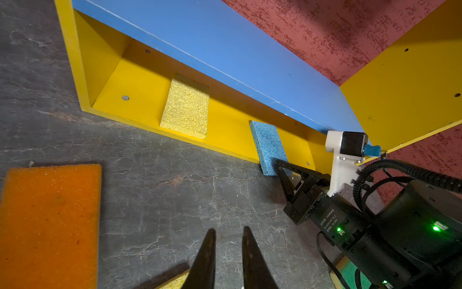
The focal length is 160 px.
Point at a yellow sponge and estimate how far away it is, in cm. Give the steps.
Location: (185, 107)
Edge pixels: (166, 101), (208, 113)
Size in the image = sqrt((208 - 166)^2 + (113 - 101)^2) = 44 px
Physical size ≈ 7.4 cm
Depth = focal length * physical size / size in the image = 160 * 7.4 / 44 = 26.9 cm
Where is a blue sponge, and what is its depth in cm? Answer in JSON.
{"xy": [267, 147], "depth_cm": 35.3}
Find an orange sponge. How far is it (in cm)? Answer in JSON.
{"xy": [49, 219], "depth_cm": 14.9}
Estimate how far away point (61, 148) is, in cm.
19.5
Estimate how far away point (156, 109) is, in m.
0.273
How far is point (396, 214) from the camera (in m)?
0.171
